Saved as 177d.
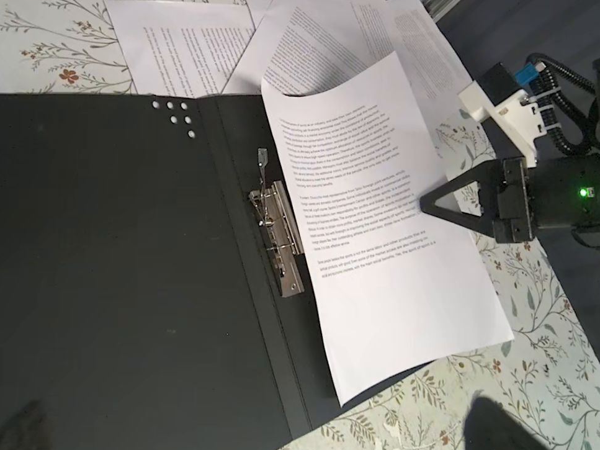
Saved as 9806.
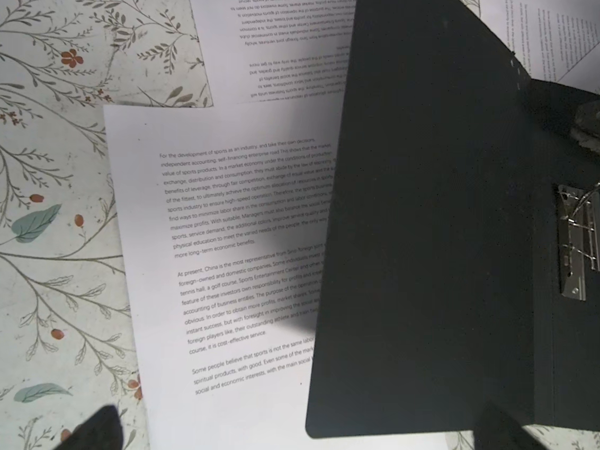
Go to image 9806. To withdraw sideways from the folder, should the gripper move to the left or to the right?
Left.
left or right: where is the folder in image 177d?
Left.
